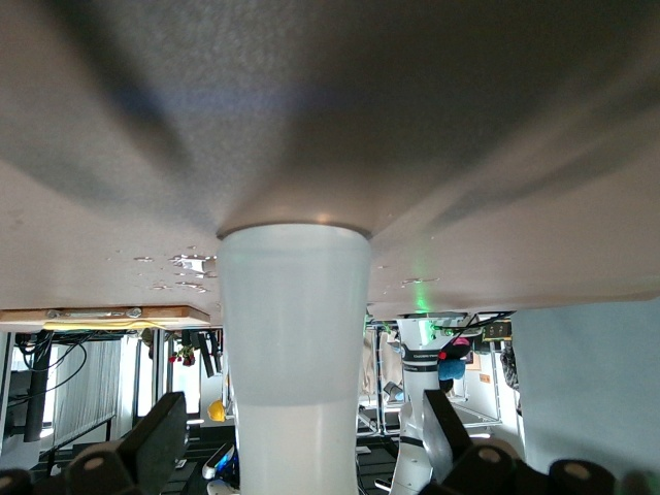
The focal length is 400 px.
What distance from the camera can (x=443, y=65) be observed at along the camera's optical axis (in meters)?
0.065

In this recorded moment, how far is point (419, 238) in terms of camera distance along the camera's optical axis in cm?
19.4

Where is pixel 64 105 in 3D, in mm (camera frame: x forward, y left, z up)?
(71, 48, 26)

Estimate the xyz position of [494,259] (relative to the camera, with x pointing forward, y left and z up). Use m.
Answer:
(0.264, -0.107, -0.007)

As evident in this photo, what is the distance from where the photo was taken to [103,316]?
21.25 inches

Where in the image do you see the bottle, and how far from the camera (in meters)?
[295, 340], 0.154 meters

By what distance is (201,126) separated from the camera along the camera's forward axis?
81 mm

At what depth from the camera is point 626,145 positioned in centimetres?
9.6

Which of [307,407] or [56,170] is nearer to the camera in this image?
[56,170]

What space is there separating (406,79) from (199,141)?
4.6 cm

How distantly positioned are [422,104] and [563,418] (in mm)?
2087

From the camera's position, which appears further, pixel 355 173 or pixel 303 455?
pixel 303 455

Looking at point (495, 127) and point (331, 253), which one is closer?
point (495, 127)

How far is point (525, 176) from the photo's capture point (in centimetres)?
11.5

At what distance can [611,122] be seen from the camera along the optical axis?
0.084 m

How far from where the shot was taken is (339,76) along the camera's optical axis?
67mm

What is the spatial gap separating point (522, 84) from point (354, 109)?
30mm

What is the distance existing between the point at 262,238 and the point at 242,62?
10.1cm
